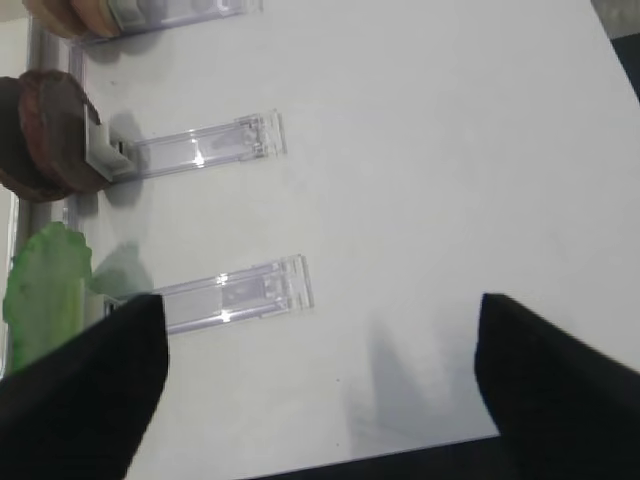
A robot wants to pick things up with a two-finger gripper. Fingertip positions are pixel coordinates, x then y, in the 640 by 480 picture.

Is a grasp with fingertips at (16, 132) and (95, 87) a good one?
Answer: Yes

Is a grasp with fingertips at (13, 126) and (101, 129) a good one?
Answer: Yes

